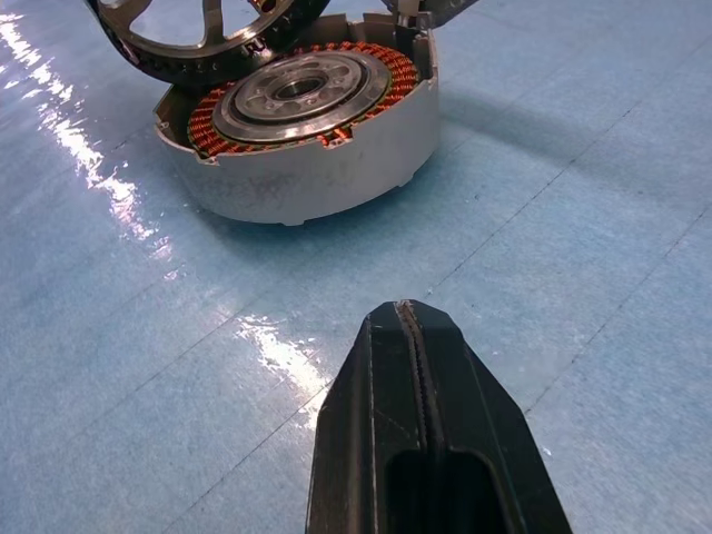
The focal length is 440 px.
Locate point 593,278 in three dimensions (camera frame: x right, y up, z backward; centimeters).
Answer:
(6.9, -0.3, -12.7)

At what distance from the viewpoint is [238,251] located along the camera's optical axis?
0.162 meters

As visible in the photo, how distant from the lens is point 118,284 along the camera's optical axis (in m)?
0.164

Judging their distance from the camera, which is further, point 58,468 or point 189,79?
point 189,79

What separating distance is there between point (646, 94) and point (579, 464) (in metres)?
0.149

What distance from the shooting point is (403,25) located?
0.162 meters

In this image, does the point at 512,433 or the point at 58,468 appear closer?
the point at 512,433

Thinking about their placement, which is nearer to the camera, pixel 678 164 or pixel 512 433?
pixel 512 433

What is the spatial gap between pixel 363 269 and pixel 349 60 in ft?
0.264

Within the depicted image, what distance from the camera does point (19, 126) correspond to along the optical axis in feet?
0.893

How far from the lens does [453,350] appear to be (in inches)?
2.92

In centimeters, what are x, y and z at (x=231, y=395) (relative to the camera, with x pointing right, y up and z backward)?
(-3.5, -3.7, -12.6)

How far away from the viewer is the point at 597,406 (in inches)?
4.20

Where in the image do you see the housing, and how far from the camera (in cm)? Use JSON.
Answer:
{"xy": [313, 168], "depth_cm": 13.3}

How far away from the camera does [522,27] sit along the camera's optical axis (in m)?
0.226

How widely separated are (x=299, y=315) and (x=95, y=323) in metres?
0.076

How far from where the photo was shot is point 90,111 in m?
0.262

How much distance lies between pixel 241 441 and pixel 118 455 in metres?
0.036
